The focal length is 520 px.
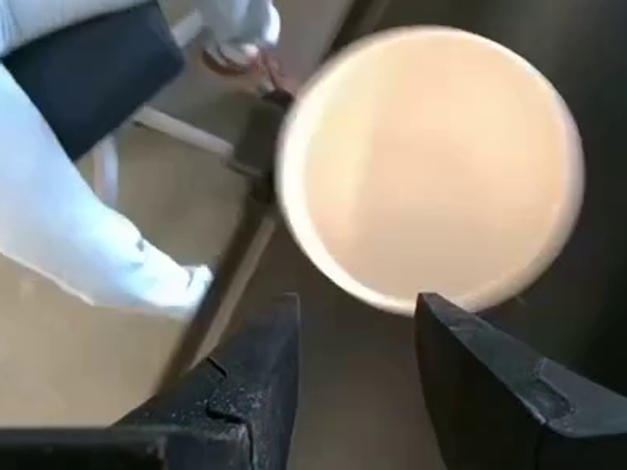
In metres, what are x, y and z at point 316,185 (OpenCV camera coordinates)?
(0.002, -0.029, 0.305)

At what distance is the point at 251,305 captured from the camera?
340mm

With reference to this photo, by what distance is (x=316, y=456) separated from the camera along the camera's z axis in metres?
0.317

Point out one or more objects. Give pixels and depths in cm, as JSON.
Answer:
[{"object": "white bowl", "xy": [433, 164], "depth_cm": 32.2}]

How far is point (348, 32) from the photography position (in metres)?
0.357

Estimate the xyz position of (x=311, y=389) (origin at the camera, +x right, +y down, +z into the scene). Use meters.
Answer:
(-0.001, 0.096, 0.324)

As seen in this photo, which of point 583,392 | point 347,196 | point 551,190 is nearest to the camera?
point 583,392

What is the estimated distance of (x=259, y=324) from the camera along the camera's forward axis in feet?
0.297

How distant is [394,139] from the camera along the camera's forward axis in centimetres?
32.3

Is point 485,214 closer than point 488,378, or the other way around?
point 488,378

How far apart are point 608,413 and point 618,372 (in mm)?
275

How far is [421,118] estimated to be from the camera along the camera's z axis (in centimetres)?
31.6

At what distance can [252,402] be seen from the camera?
6.4 cm

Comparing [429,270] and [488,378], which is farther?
[429,270]

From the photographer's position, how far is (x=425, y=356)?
0.334ft

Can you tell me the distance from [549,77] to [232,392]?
1.074 feet

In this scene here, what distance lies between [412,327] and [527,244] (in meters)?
0.091

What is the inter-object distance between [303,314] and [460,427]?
9.84 inches
